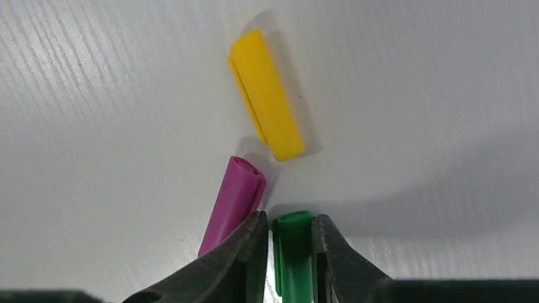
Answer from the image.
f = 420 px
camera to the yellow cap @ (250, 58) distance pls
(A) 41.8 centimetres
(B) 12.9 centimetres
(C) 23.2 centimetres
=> B
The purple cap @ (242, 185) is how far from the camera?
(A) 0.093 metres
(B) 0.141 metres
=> B
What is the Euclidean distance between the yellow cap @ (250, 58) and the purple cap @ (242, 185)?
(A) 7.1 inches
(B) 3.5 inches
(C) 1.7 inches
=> C
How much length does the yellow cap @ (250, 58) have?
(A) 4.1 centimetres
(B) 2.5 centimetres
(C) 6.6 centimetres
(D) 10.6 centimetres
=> A
